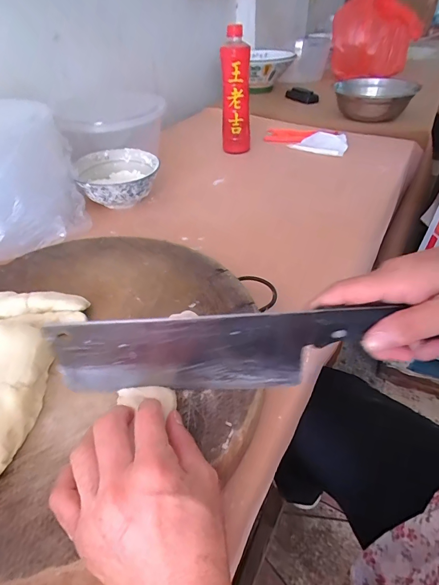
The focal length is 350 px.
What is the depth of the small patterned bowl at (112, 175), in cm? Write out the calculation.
Endpoints: (74, 167), (159, 167)
Physical span ≈ 14.9 cm
Span in pixels = 159 - 74 = 85 px
Distance = focal length × physical span / span in pixels = 350 × 14.9 / 85 = 61.4 cm
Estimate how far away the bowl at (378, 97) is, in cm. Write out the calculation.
Endpoints: (334, 87), (421, 87)
Physical span ≈ 21.6 cm
Span in pixels = 421 - 334 = 87 px
Distance = focal length × physical span / span in pixels = 350 × 21.6 / 87 = 86.9 cm
